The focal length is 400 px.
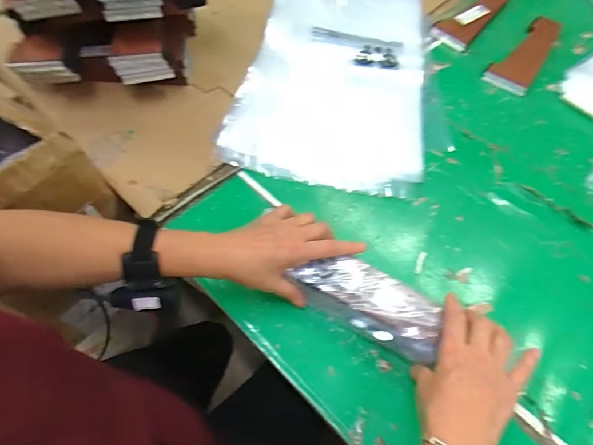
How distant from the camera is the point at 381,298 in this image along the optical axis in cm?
45.6

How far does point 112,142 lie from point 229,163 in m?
0.194

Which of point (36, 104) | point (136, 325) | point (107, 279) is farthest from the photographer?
point (136, 325)

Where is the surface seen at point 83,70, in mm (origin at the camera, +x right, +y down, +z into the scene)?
(-369, -264, 702)

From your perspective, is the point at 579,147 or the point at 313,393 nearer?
the point at 313,393

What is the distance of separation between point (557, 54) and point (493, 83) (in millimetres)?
167

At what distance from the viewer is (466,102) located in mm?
699

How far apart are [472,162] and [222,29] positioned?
0.560m

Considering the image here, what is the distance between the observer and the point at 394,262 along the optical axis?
53.5cm

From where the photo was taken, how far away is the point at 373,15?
78.4 cm

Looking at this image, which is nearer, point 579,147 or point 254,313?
point 254,313

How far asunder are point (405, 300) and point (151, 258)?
27.8 centimetres

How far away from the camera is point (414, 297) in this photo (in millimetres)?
456

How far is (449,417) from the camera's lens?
33.6cm

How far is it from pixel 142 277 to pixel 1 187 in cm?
19.7

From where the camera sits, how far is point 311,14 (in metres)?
0.780

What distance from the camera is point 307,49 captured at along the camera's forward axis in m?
0.753

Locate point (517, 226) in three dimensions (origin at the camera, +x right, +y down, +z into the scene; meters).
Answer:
(0.310, 0.006, 0.561)

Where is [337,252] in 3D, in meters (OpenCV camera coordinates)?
(0.049, 0.036, 0.475)

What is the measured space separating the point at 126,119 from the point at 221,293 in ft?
1.183

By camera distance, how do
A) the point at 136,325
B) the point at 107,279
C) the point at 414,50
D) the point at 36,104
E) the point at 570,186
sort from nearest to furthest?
the point at 107,279 < the point at 570,186 < the point at 36,104 < the point at 414,50 < the point at 136,325

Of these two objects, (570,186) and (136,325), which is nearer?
(570,186)

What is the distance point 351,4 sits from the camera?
31.73 inches
